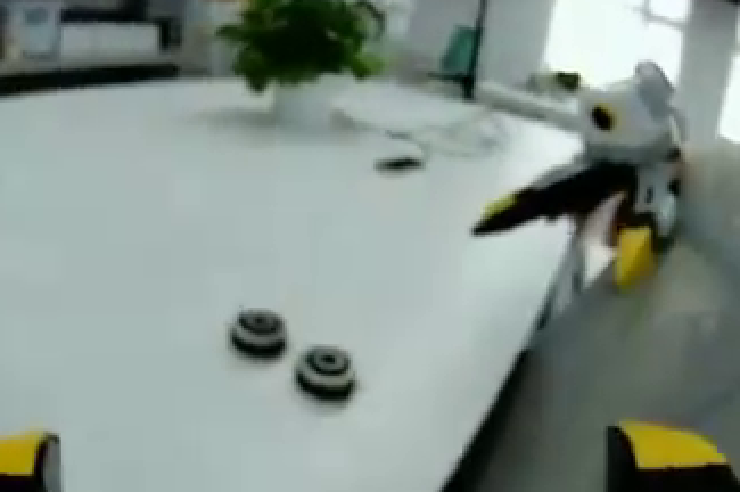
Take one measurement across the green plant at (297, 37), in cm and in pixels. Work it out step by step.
Actual size ~ 31.8 cm
Endpoints: (219, 37), (374, 37)
Size in the image = 374 - 219 = 155 px
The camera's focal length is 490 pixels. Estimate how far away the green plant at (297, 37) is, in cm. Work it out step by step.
Distance = focal length * actual size / size in the image = 490 * 31.8 / 155 = 100.5 cm
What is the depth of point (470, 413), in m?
0.31
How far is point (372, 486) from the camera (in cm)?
24.3
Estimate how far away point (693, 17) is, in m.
3.63
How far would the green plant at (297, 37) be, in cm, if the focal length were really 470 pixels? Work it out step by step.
Distance = focal length * actual size / size in the image = 470 * 31.8 / 155 = 96.4 cm
